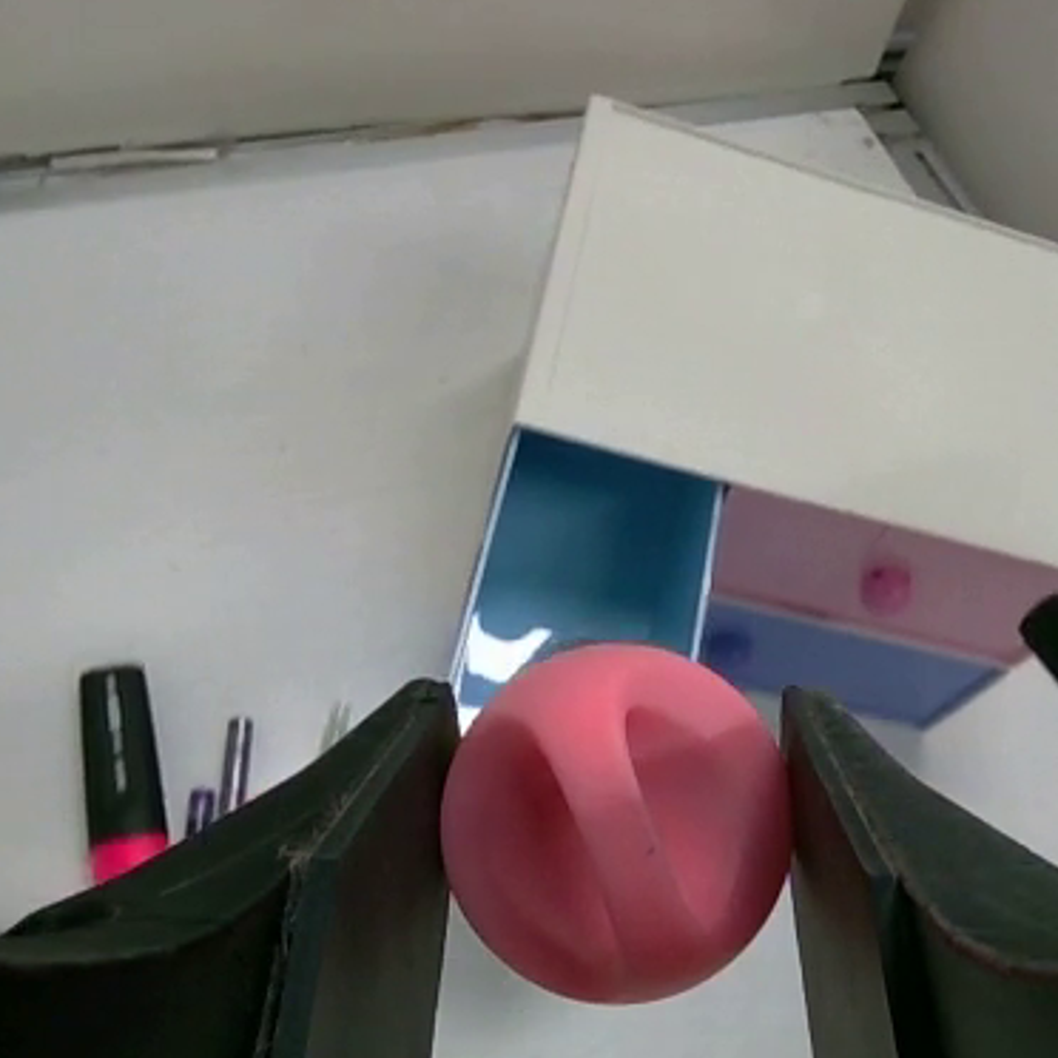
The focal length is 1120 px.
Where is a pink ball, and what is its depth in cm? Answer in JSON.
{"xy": [618, 806], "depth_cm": 11.9}
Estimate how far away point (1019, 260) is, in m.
0.475
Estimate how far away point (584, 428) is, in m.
0.370
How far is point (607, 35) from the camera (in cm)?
67.0
